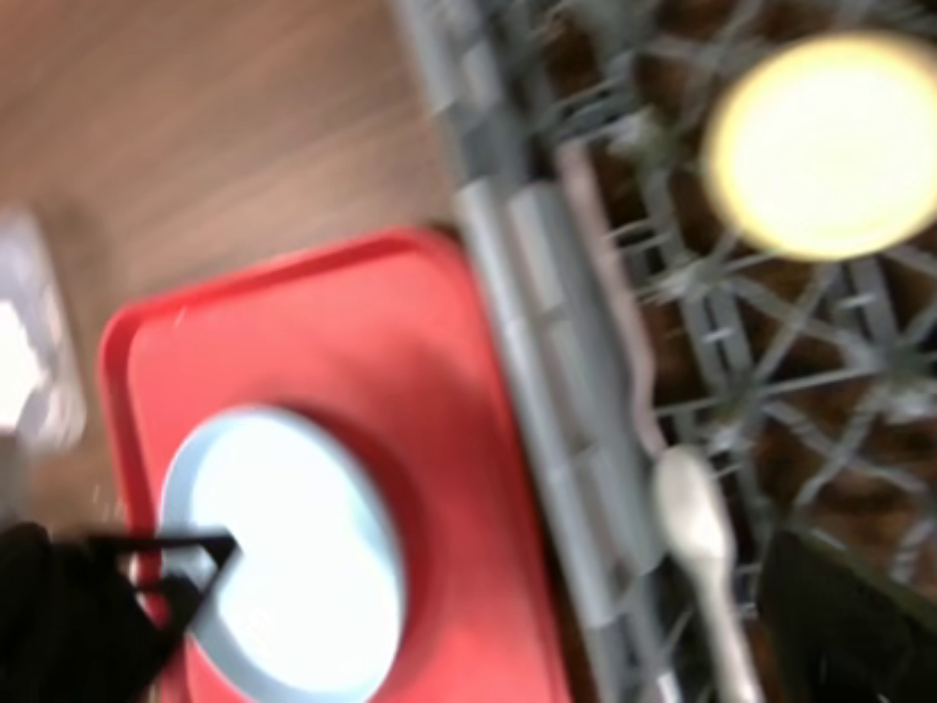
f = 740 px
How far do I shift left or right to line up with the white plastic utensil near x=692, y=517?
107 mm right.
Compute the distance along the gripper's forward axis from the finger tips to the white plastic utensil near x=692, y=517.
147 mm.
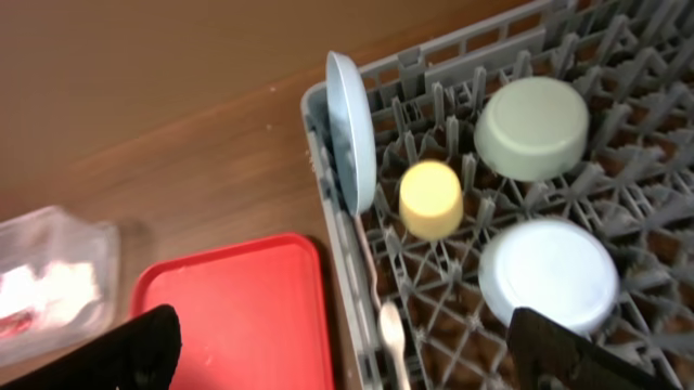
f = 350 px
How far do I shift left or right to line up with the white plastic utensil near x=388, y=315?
46 mm right.
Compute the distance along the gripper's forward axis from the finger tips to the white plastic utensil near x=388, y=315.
216 mm.
